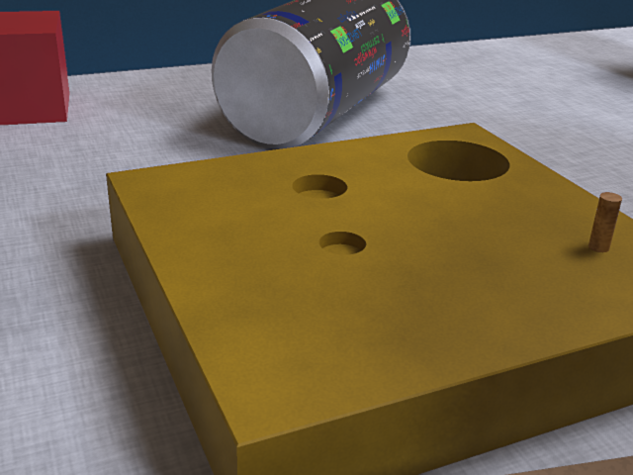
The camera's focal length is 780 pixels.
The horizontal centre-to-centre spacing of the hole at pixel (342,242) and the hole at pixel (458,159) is 88 millimetres.
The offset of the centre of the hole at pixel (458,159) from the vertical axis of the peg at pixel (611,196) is 79 millimetres.
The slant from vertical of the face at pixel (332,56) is 29°.
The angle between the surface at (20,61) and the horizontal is 90°.
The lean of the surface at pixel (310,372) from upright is 90°.
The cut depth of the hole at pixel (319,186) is 7 millimetres.
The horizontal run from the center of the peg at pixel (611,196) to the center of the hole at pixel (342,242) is 86 millimetres.
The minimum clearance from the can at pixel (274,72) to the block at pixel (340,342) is 41 millimetres.
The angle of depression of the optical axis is 29°.
